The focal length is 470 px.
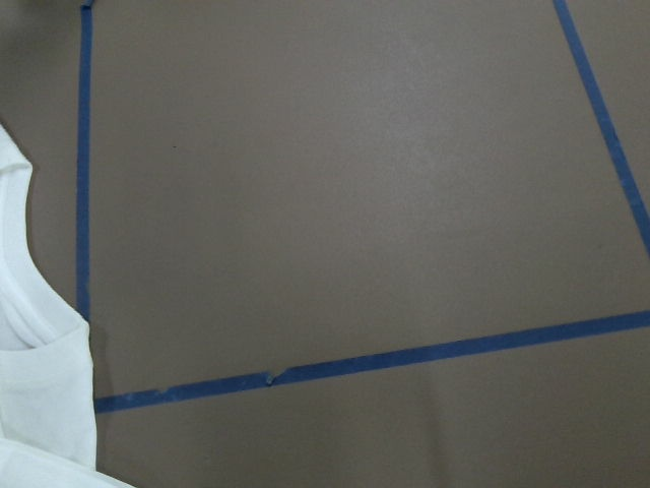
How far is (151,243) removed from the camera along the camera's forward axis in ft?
1.134

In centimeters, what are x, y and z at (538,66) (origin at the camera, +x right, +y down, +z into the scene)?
(16.5, -13.7, 36.5)

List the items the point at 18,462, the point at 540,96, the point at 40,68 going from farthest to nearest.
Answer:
the point at 40,68, the point at 540,96, the point at 18,462

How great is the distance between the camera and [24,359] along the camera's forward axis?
323mm

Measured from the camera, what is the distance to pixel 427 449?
0.287 m

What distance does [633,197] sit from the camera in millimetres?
327

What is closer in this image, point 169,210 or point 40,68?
point 169,210

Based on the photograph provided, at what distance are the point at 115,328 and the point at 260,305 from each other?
0.103m

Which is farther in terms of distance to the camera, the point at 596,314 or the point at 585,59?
the point at 585,59

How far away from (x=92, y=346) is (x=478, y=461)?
264 mm

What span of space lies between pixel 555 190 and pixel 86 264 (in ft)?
1.122

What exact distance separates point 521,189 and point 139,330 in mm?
286

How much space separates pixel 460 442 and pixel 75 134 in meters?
0.366

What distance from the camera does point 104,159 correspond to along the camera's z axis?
371 millimetres

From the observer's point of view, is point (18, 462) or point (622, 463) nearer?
point (622, 463)

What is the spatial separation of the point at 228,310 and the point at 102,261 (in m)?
0.103

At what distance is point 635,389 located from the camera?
0.289 meters

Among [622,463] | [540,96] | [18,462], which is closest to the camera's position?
[622,463]

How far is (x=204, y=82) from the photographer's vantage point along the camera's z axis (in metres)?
0.386

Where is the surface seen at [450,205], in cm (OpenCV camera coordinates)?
(8.9, -2.6, 33.5)

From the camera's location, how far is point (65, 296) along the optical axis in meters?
0.337

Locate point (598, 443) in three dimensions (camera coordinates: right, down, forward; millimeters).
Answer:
(164, 121, 281)

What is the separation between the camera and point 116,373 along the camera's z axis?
31.7 centimetres
